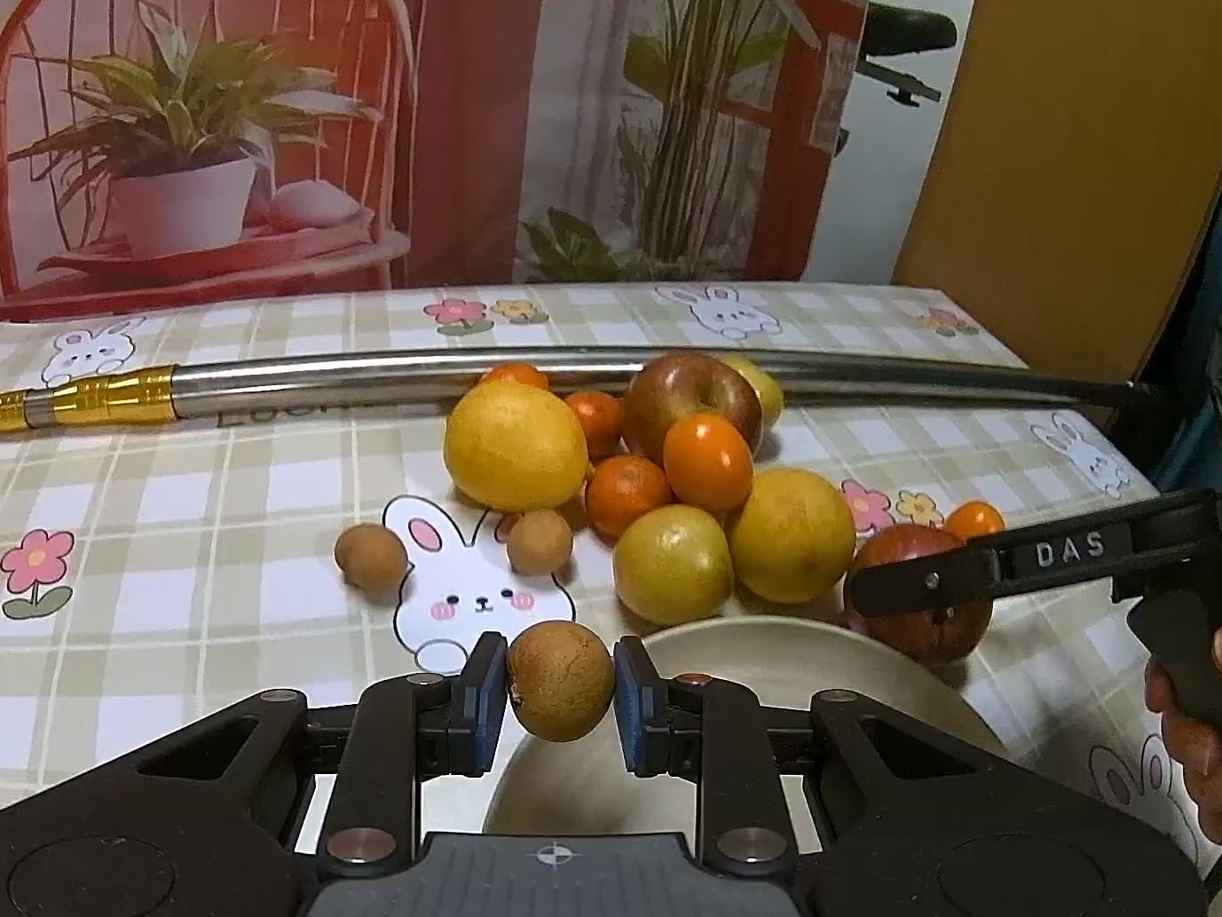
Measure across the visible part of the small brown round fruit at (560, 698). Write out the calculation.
Actual span ≈ 2.8 cm
Edges: (560, 620), (560, 742)
Apparent span = 742 − 620 = 122 px
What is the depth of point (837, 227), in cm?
102.3
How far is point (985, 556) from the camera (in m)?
0.17
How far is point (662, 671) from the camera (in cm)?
22.0
